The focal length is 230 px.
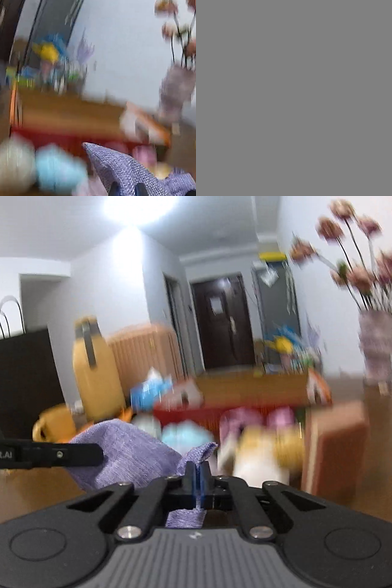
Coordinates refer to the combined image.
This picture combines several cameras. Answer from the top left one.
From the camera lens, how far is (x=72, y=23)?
3.156m

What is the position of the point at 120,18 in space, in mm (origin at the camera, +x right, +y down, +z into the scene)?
(180, -710, 1913)

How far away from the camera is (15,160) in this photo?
10.89 inches

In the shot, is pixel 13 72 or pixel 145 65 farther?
pixel 13 72

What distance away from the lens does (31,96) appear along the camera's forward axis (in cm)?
56.2

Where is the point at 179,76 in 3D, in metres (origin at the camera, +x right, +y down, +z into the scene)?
(0.303, -0.086, 0.811)

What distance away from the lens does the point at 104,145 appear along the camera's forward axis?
1.310 ft

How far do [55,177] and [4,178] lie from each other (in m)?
0.074

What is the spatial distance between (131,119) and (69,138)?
0.281 meters

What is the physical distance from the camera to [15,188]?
282 millimetres

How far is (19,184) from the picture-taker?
0.915 ft

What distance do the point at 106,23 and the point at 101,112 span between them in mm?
1717

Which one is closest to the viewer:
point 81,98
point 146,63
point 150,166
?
point 150,166

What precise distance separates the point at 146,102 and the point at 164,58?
0.294 metres

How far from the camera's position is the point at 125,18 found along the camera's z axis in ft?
6.027

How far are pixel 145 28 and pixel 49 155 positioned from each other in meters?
1.392

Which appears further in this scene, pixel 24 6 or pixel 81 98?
pixel 24 6

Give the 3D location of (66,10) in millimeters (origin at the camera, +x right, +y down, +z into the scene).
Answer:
(-471, -1264, 3058)

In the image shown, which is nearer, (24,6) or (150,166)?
(150,166)

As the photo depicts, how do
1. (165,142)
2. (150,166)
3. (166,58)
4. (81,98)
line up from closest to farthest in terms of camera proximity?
1. (150,166)
2. (165,142)
3. (81,98)
4. (166,58)

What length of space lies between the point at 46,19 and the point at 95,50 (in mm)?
1210

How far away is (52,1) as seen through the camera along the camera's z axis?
115.99 inches

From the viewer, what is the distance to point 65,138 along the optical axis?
37.9cm
